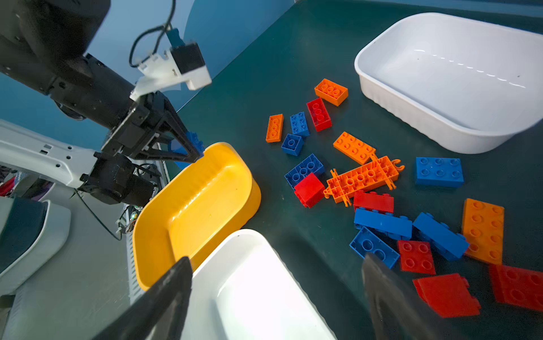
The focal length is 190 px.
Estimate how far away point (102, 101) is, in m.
0.203
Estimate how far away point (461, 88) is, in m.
0.312
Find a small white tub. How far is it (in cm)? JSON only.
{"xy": [453, 72], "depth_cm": 32.9}
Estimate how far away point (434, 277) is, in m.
0.201
